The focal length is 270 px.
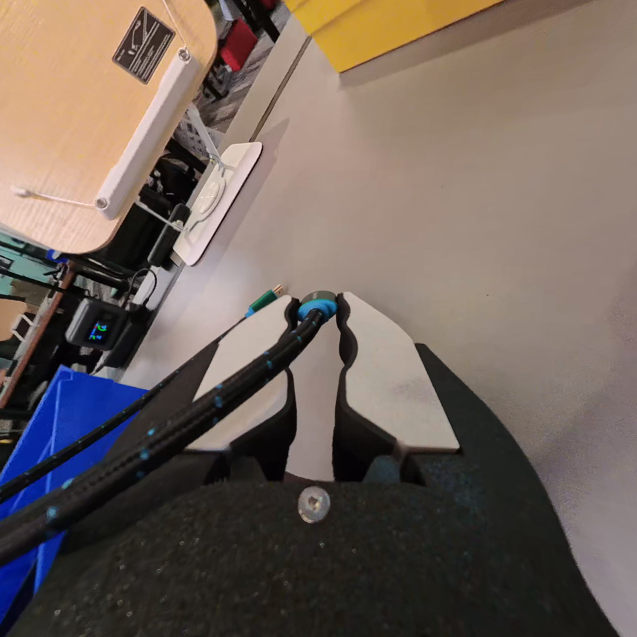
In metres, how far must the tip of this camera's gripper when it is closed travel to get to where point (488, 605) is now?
0.12

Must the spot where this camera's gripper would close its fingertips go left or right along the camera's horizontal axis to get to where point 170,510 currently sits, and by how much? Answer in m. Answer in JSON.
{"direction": "left", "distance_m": 0.025}

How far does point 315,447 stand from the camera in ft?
0.59

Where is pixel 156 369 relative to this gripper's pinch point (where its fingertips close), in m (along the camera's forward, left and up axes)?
(0.244, 0.233, -0.083)

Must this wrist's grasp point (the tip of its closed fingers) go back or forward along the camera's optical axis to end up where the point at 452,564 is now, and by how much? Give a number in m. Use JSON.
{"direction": "back", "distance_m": 0.101}

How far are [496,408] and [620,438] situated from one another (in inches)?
1.55

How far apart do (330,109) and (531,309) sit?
0.33 m

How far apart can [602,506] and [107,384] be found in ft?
1.36

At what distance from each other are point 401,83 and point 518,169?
17.1 cm

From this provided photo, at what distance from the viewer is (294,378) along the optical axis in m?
0.21

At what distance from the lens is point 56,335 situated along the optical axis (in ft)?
6.47

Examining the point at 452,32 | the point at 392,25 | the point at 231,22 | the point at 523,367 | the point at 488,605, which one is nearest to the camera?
the point at 488,605

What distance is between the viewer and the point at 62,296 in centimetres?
180.7

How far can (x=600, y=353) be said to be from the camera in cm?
11.2

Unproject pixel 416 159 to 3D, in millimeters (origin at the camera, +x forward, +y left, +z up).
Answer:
(211, -78, 126)

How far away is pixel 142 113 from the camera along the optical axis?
1.036 feet

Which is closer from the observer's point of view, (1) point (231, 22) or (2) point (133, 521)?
(2) point (133, 521)

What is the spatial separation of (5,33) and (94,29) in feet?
0.28

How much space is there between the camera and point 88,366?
2576mm

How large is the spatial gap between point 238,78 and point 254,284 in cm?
440.1

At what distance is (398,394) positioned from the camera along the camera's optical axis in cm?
7.5

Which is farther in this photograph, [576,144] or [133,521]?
[576,144]

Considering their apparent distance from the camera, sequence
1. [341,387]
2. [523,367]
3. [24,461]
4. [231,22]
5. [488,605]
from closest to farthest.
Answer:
[488,605] < [341,387] < [523,367] < [24,461] < [231,22]

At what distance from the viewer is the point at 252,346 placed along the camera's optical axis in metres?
0.09

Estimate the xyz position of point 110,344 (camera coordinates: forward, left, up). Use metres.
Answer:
(0.456, 0.355, -0.044)

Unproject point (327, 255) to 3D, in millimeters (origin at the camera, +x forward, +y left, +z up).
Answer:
(238, -8, 56)
